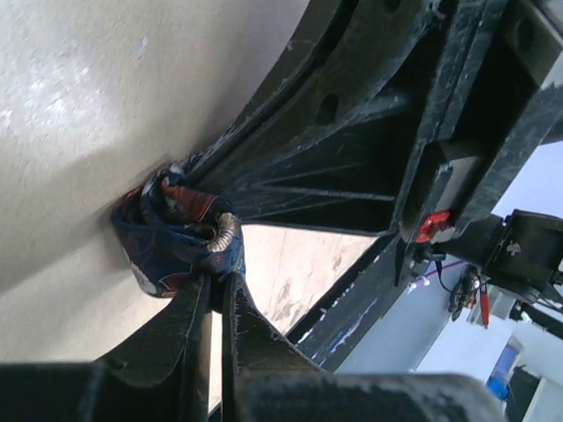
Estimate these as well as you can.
the spot at (453, 179) observed depth: 13 cm
camera depth of the spot at (43, 234): 13 cm
the spot at (463, 24) or the spot at (74, 2) farther away: The spot at (74, 2)
the spot at (127, 143) z distance from camera: 14 cm
the spot at (188, 235) depth estimate: 14 cm
measured depth of the spot at (498, 67): 10 cm
